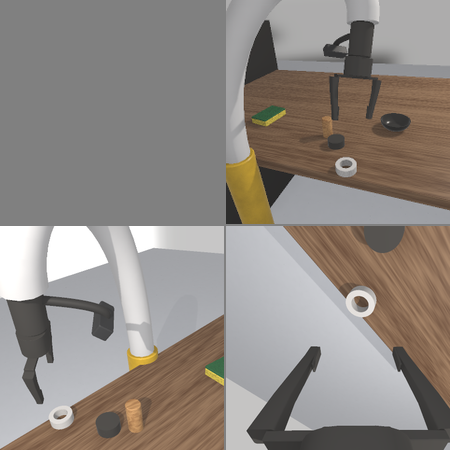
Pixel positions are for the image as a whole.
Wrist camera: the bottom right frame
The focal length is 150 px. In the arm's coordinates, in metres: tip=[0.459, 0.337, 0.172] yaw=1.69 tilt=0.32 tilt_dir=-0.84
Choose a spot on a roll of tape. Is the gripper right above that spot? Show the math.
Roll of tape: pixel (357, 308)
Spot straight below the gripper: (376, 298)
Offset right in the image ≈ -0.033 m
Offset up in the image ≈ -0.020 m
Image right, in the arm's axes = (cos(yaw), sin(yaw)) = (cos(1.69), sin(1.69)) = (-0.119, 0.993)
Image up, in the arm's axes = (-sin(yaw), cos(yaw)) = (-0.993, -0.119)
Move = offset right × image right + offset up × image up = -0.033 × (-0.119, 0.993) + (-0.020) × (-0.993, -0.119) = (0.024, -0.030) m
New position = tip + move = (0.459, 0.337) + (0.024, -0.030) = (0.483, 0.307) m
Length of the move = √(0.024² + (-0.030)²) = 0.038 m
Lined up (within 0.02 m)? 0.038 ≥ 0.02, so no
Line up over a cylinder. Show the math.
Cylinder: pixel (383, 237)
Spot straight below the gripper: (376, 298)
Offset right in the image ≈ 0.004 m
Offset up in the image ≈ 0.096 m
Image right, in the arm's axes = (cos(yaw), sin(yaw)) = (cos(1.69), sin(1.69)) = (-0.119, 0.993)
Image up, in the arm's axes = (-sin(yaw), cos(yaw)) = (-0.993, -0.119)
Move = offset right × image right + offset up × image up = 0.004 × (-0.119, 0.993) + 0.096 × (-0.993, -0.119) = (-0.096, -0.007) m
New position = tip + move = (0.459, 0.337) + (-0.096, -0.007) = (0.363, 0.330) m
Length of the move = √((-0.096)² + (-0.007)²) = 0.096 m
Lined up before moving (within 0.02 m)? 0.096 ≥ 0.02, so no
